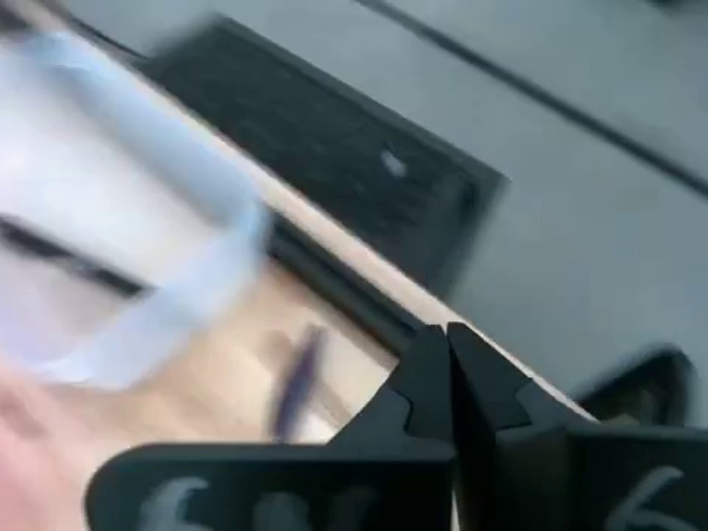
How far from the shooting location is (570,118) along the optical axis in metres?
1.575

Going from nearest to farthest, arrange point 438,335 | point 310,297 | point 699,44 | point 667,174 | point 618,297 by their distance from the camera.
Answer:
point 438,335 → point 310,297 → point 618,297 → point 667,174 → point 699,44

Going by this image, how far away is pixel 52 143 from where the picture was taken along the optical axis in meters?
0.301

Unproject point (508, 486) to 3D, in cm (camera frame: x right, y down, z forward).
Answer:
(2.0, 2.8, 5.9)

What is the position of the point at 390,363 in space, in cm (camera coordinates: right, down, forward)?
(1.9, 5.0, 24.5)

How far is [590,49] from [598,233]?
0.872 meters

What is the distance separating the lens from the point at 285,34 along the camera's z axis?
1.691 metres

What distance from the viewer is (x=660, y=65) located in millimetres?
1752

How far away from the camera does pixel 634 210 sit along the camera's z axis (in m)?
1.389

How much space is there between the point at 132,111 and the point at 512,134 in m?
1.418

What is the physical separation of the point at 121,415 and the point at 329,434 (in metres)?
0.097

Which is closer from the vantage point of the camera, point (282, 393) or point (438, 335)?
point (438, 335)

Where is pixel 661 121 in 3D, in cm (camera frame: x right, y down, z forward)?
(106.9, -50.0, 159.1)

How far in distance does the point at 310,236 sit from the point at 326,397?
84 mm

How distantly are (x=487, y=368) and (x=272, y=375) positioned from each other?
0.176 m

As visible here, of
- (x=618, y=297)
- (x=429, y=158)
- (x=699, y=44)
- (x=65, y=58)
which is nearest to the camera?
(x=65, y=58)

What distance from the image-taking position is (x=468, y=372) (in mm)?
78

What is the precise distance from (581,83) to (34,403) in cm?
187.5

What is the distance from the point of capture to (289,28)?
5.610 feet

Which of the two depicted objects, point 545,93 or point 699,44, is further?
point 699,44

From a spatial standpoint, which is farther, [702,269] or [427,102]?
[427,102]

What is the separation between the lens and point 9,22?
35.1 centimetres

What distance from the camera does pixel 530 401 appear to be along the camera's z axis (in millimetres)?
67
